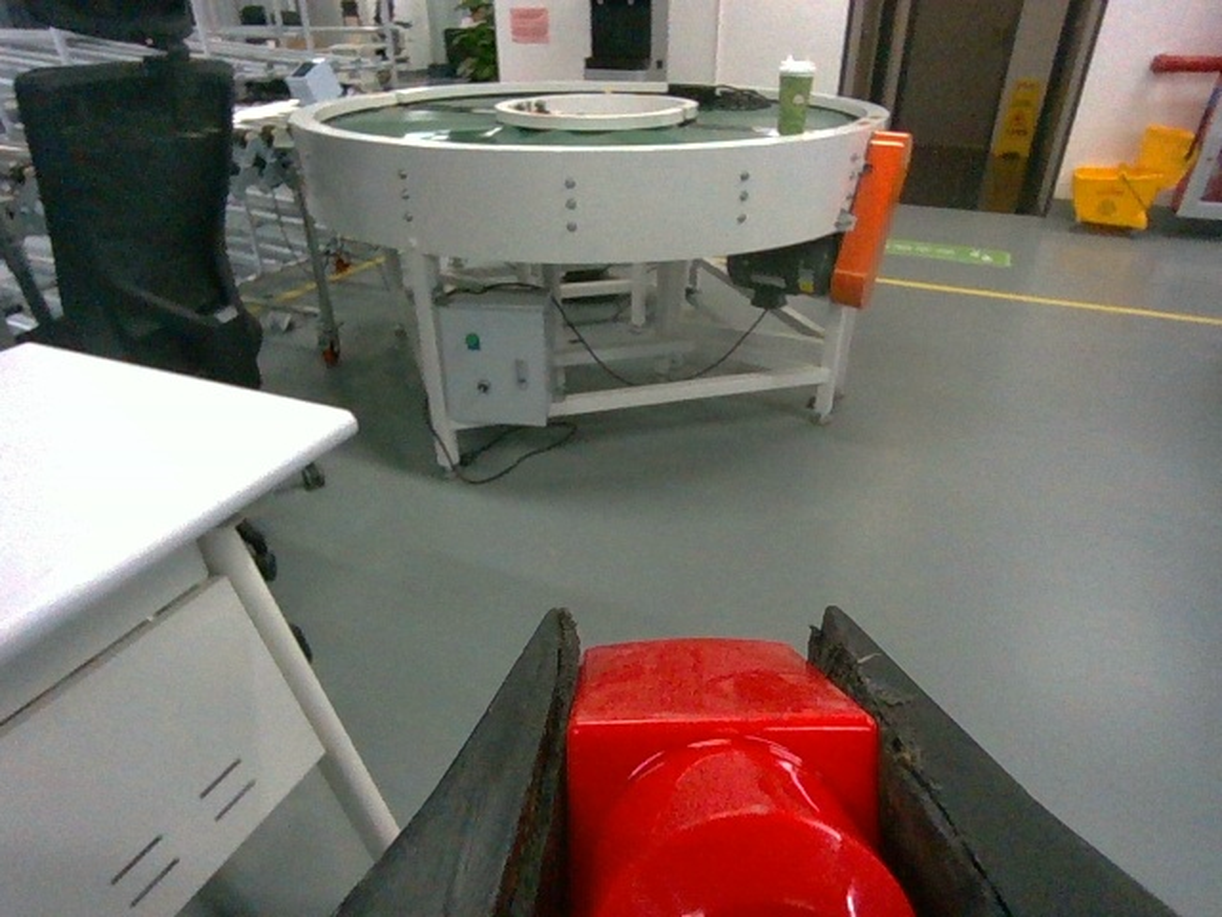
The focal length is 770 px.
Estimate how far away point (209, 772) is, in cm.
76.7
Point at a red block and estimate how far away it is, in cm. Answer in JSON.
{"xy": [722, 765], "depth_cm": 7.2}
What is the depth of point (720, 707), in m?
0.078
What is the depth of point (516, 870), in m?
0.060
